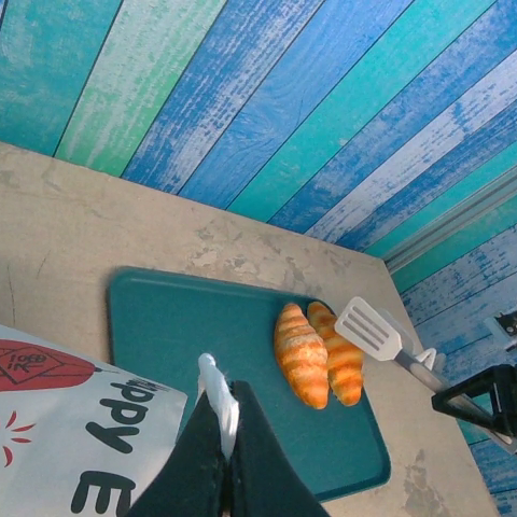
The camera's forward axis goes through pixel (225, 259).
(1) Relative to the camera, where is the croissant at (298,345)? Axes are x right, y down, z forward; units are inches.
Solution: (3.7, 4.3, 21.0)
